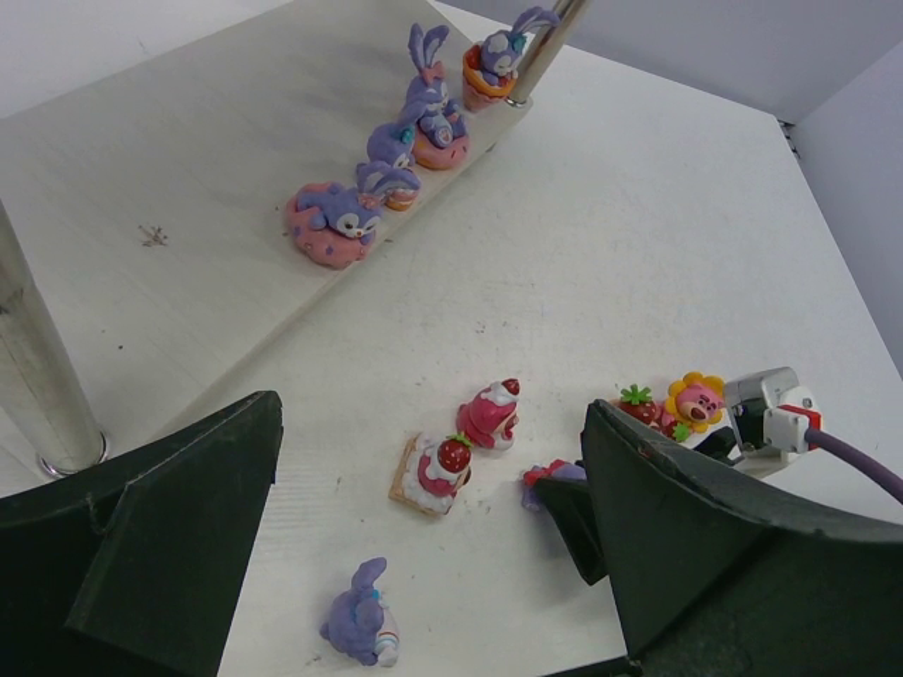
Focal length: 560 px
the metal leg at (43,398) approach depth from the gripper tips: 17 mm
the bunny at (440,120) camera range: 430 mm
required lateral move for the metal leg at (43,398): left
